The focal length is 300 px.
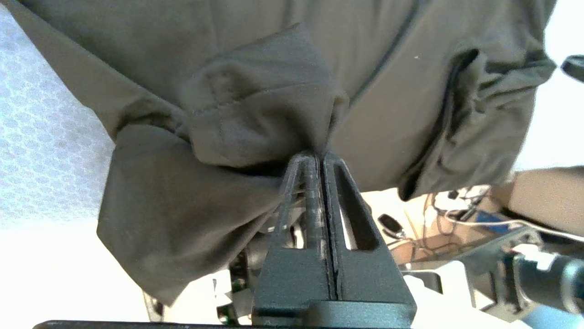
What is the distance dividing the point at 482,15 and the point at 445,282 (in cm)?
37.3

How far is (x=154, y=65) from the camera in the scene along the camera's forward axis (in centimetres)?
17.2

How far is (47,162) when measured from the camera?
6.75 inches

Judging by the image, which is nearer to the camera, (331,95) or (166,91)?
(331,95)

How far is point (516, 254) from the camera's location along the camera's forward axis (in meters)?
0.518

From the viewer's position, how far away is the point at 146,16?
16.2cm

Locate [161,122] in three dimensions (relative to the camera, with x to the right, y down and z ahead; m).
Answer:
(-0.082, -0.029, 0.184)

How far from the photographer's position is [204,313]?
2.059ft

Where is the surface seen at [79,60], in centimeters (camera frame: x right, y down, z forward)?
(-11.1, -5.7, 15.2)

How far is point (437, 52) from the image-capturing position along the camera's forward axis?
0.884 feet

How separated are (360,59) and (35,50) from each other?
20.4 cm

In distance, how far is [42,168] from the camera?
0.172m

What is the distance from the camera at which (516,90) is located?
0.348 metres

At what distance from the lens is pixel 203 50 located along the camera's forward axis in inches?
7.10

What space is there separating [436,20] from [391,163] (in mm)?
138

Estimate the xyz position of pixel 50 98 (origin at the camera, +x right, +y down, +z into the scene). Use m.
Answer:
(-0.131, -0.038, 0.158)

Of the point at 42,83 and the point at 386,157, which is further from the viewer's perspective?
the point at 386,157

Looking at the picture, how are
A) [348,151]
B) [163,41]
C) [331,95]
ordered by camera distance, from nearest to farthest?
[331,95], [163,41], [348,151]

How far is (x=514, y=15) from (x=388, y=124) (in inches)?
7.71

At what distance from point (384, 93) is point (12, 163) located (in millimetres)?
263

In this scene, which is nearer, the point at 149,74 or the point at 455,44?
the point at 149,74

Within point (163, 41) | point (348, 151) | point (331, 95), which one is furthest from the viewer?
point (348, 151)

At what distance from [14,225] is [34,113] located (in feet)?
0.253
